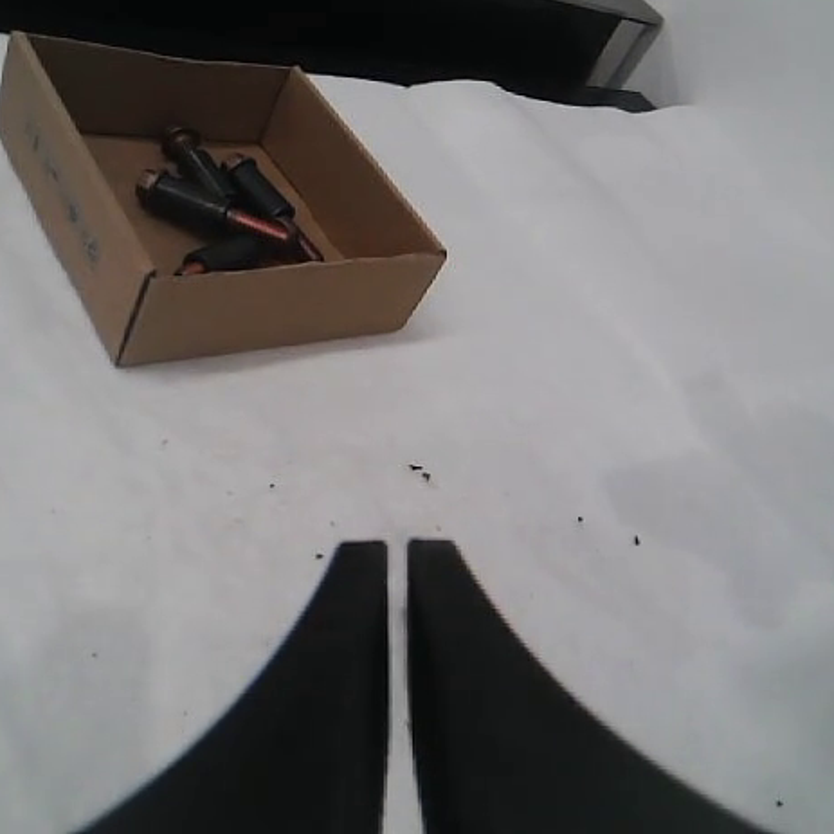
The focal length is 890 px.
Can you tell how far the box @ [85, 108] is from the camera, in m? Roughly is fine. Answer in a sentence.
The box @ [85, 108] lies at roughly 0.42 m from the camera.
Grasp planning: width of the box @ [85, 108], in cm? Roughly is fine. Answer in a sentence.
The box @ [85, 108] has a width of 18 cm.
